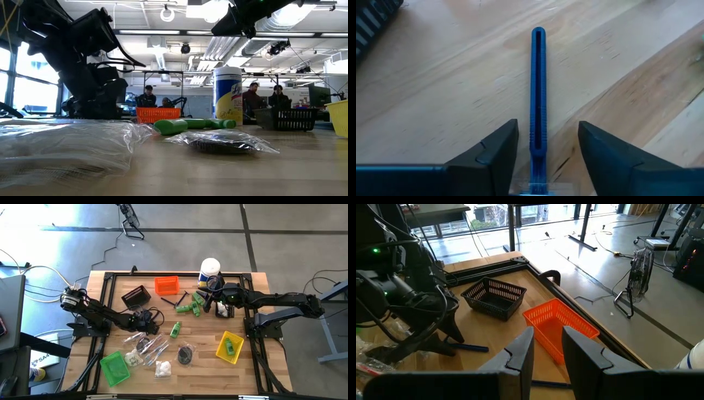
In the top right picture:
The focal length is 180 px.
Is the gap between the fingertips and the blue stick at pixel (538, 92) smaller than 12 millimeters?
Nope.
